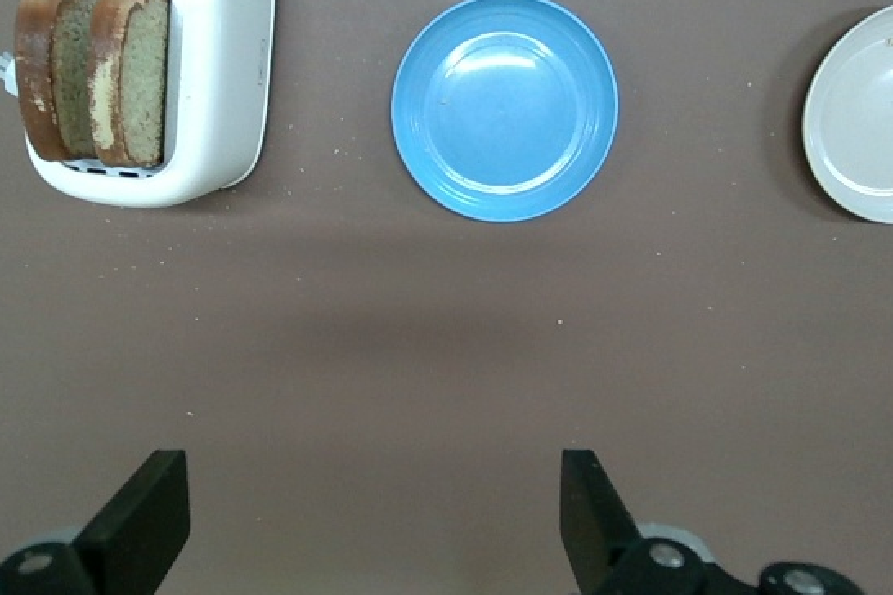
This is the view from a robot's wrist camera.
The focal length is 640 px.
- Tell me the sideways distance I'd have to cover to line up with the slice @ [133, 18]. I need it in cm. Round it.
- left: 15 centimetres
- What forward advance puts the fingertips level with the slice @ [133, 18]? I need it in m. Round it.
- 0.21 metres
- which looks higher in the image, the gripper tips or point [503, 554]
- the gripper tips
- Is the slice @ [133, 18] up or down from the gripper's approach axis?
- up
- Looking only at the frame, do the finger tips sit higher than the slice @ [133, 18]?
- no
